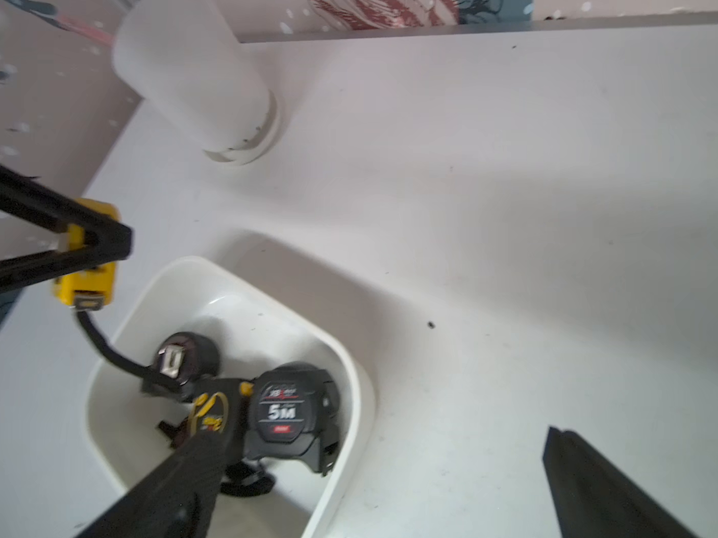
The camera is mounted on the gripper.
Estimate how far from the lens the point at (618, 80) is. Answer in a sentence.
The point at (618, 80) has a depth from the camera of 29.5 centimeters.
How far from the point at (534, 308) is the tall white cup at (193, 67)? Answer in a sentence.
The vector from the tall white cup at (193, 67) to the point at (534, 308) has a length of 36.5 centimeters.
What is the range offset of the tall white cup at (193, 67) behind the point at (534, 308)? Answer in a sentence.
The depth gap between the point at (534, 308) and the farther tall white cup at (193, 67) is 6.6 centimeters.
Which of these is closer to the viewer: the point at (219, 172) or the point at (499, 374)? Answer in a sentence.
Looking at the point at (219, 172) and the point at (499, 374), the camera sits closer to the point at (499, 374).
Of the point at (525, 55) and the point at (601, 474), is the latter farther from the camera? True or false?
False.
Need depth of the point at (584, 104) from the camera. Answer in a sentence.
From the viewpoint of this photo, the point at (584, 104) is 30.0 centimeters away.
